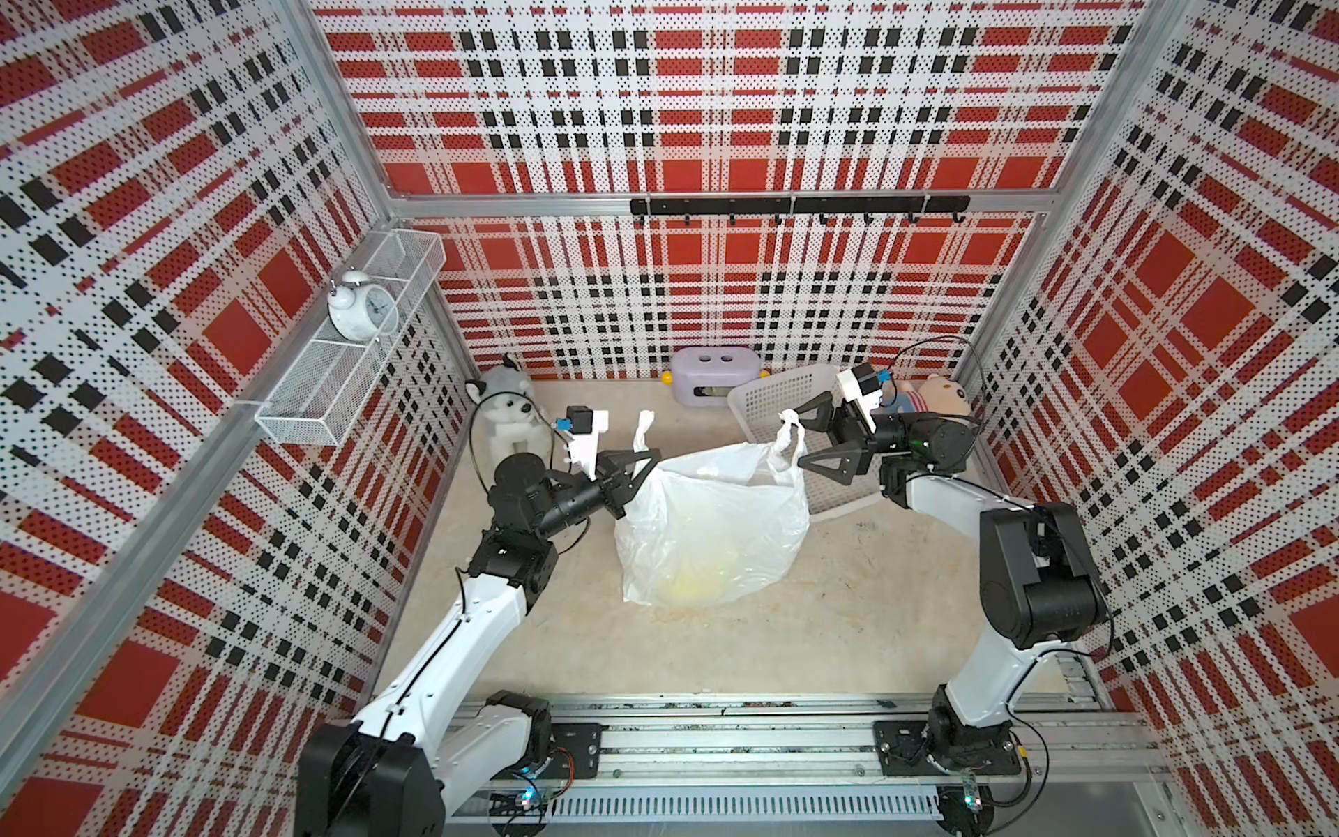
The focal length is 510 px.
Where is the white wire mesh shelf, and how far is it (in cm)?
(365, 320), 71.2 cm
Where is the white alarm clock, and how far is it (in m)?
(359, 310), 0.709 m
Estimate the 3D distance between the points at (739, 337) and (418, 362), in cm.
69.4
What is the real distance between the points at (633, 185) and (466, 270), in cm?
39.3
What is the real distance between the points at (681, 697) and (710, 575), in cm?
19.8
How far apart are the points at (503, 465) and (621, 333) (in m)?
0.660
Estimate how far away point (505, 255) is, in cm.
100.7
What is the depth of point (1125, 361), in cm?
79.9
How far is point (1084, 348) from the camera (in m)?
0.890
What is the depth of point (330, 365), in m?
0.737
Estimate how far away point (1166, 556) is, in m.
0.735
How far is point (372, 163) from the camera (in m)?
0.847
